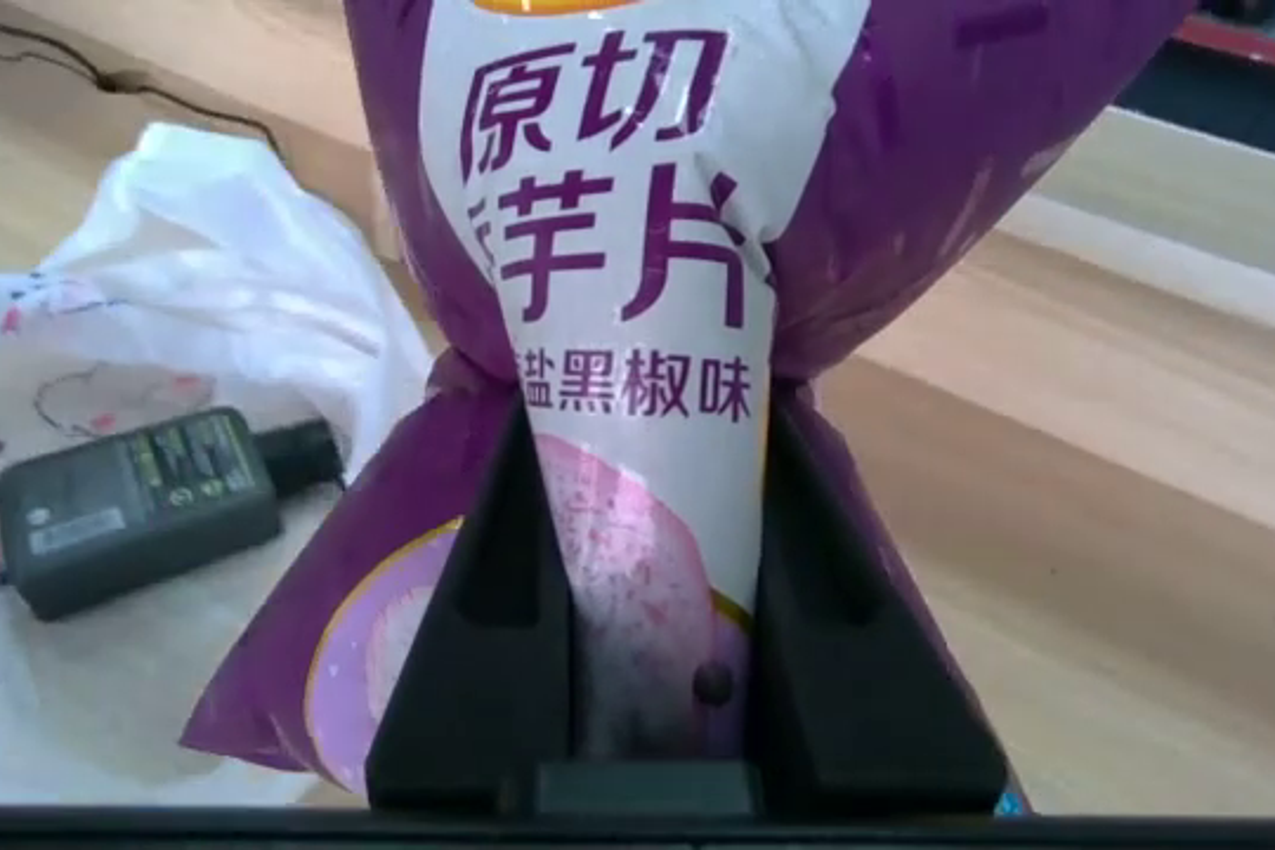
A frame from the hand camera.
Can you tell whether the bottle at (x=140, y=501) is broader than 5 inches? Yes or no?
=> no
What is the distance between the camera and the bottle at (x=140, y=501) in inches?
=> I'd estimate 12.3 inches.
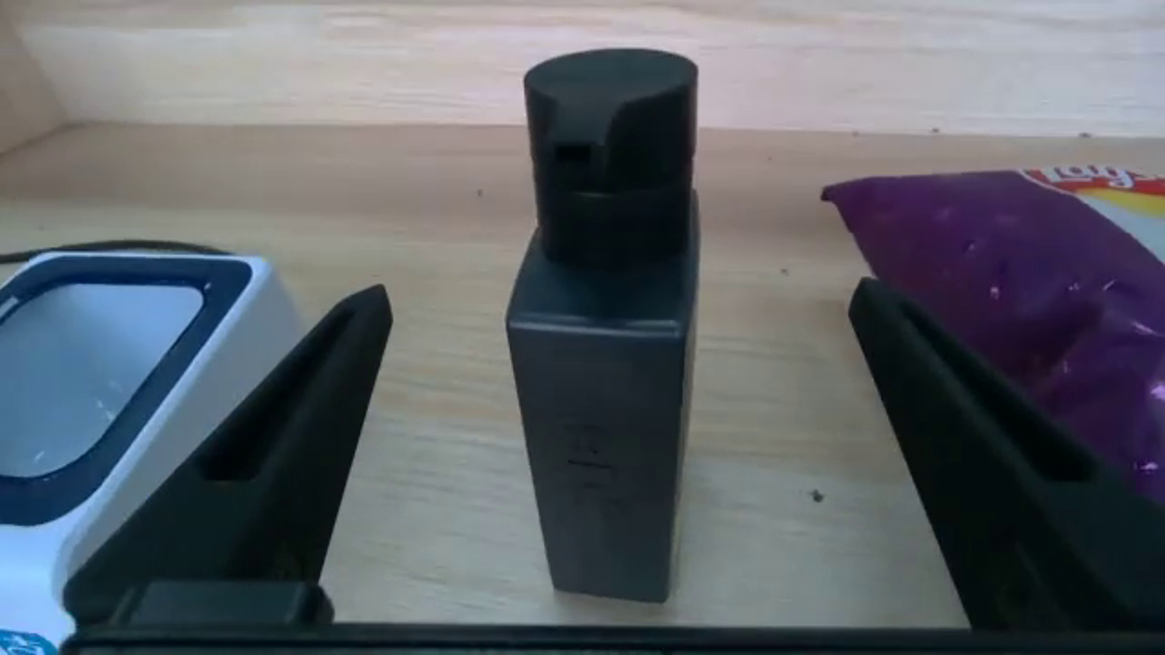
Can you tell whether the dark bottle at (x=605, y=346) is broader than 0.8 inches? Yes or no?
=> yes
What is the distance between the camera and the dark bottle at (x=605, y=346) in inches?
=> I'd estimate 4.0 inches.
